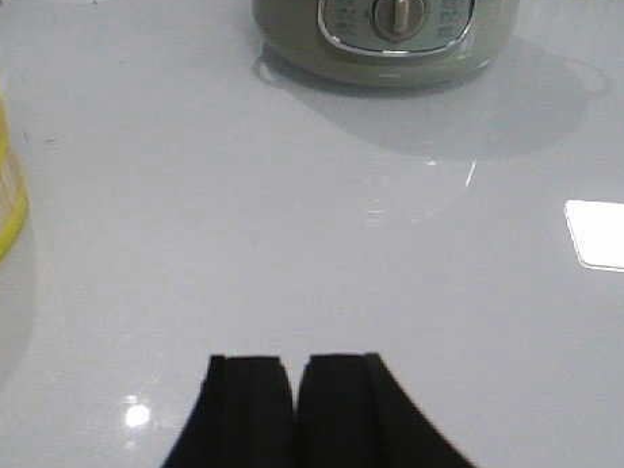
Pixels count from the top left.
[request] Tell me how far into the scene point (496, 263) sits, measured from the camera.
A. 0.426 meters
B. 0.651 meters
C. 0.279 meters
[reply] A
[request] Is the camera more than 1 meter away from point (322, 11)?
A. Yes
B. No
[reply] B
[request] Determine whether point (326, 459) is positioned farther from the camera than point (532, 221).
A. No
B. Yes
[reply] A
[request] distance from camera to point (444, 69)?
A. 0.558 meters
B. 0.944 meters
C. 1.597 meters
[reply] A
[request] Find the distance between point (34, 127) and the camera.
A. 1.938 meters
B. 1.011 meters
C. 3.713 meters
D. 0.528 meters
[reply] D
